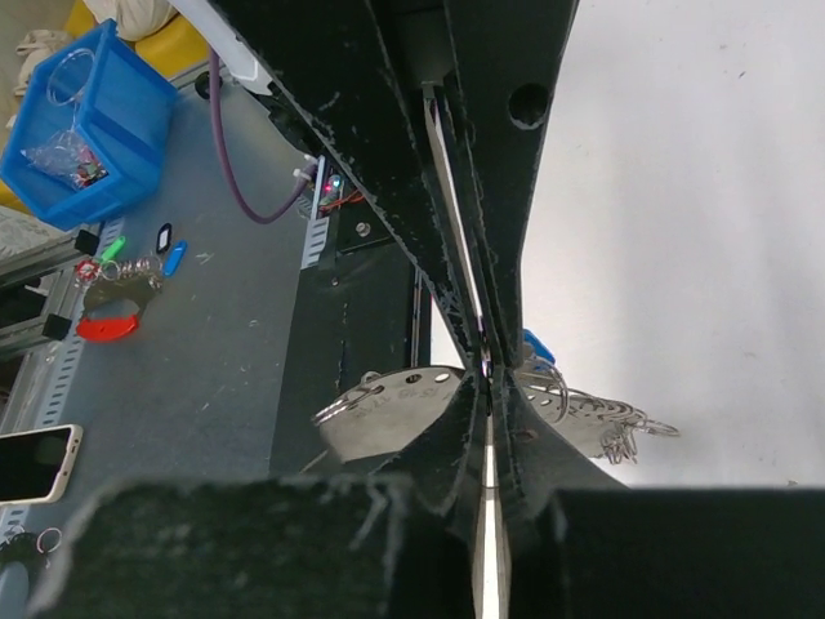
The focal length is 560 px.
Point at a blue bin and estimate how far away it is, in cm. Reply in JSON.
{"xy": [120, 112], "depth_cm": 71.4}
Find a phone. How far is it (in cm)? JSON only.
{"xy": [26, 463], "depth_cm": 60.1}
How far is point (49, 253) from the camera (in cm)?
76.6
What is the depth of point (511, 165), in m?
0.11
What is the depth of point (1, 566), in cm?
55.7
